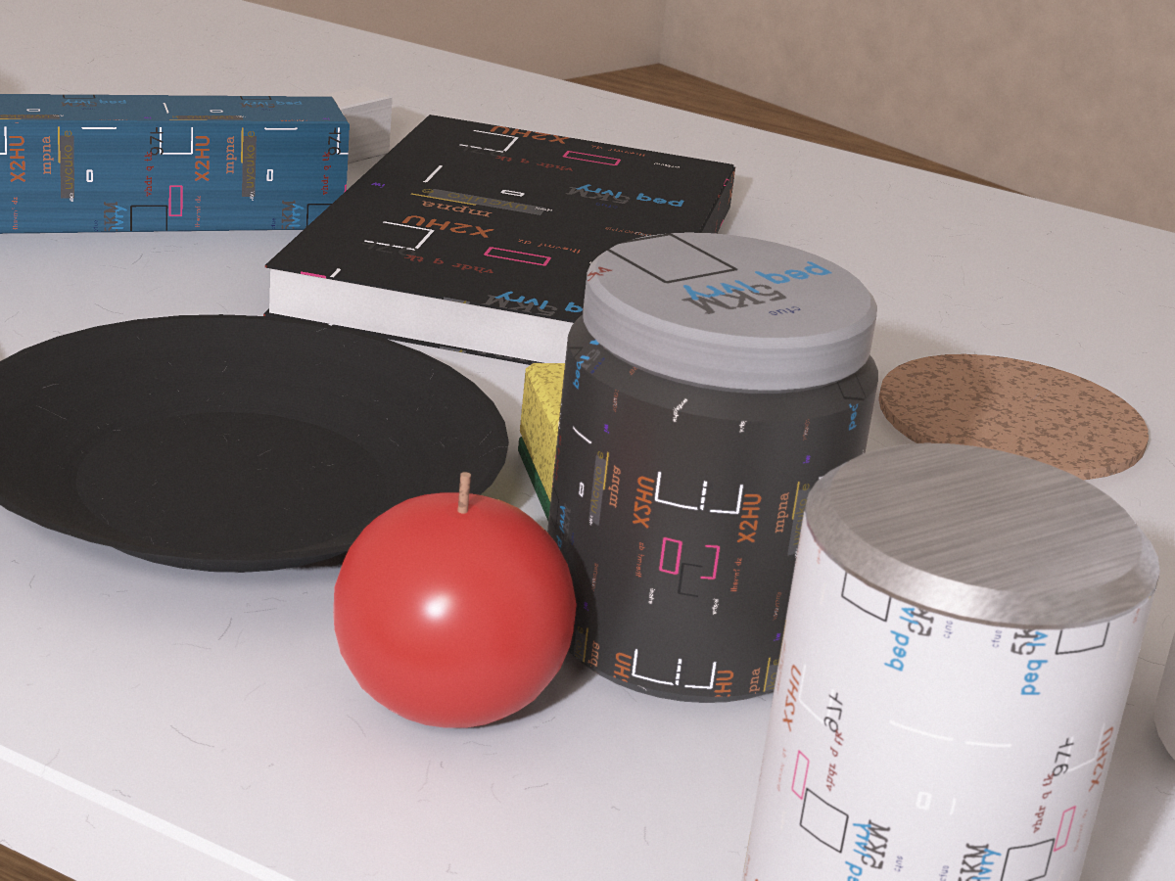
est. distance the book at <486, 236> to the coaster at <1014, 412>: 213 millimeters
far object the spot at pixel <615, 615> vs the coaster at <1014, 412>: the coaster at <1014, 412>
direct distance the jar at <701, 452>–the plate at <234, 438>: 199 millimeters
